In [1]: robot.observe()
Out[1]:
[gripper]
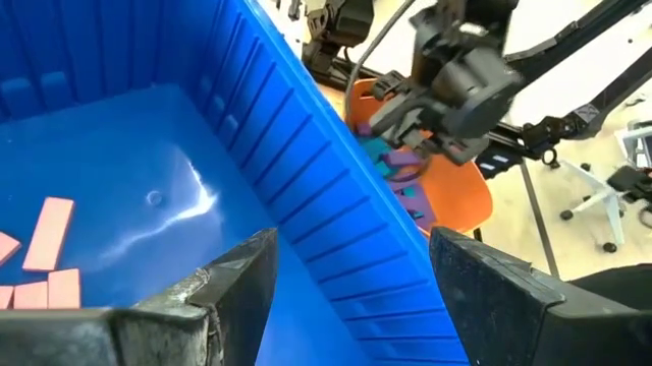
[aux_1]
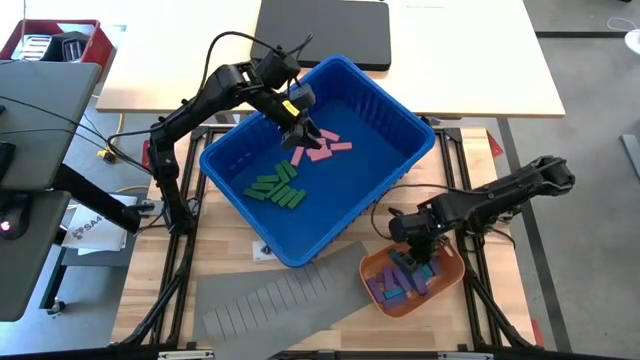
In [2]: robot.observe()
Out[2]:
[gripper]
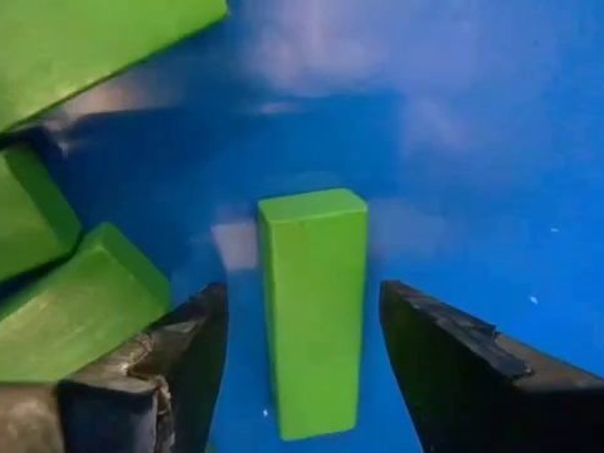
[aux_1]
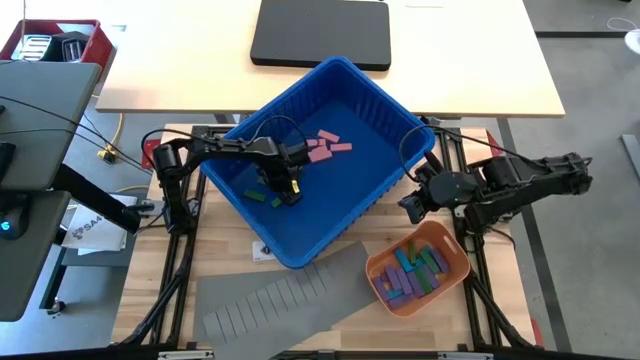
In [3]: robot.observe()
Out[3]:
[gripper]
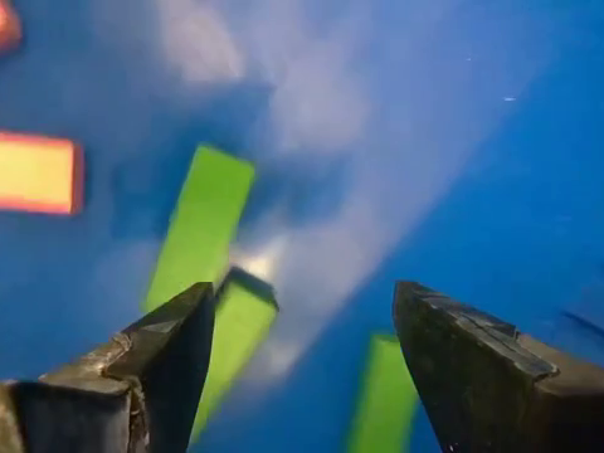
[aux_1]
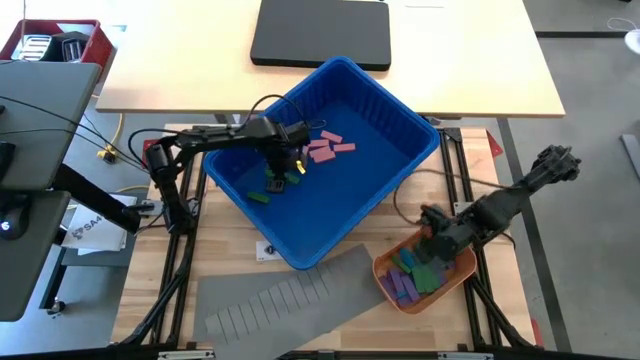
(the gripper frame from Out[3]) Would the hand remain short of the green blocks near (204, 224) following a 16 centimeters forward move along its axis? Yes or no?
No

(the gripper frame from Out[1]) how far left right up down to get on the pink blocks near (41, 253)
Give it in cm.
Left 29.6 centimeters, then down 11.9 centimeters

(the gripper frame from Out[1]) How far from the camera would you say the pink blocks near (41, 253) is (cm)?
32.4 centimeters

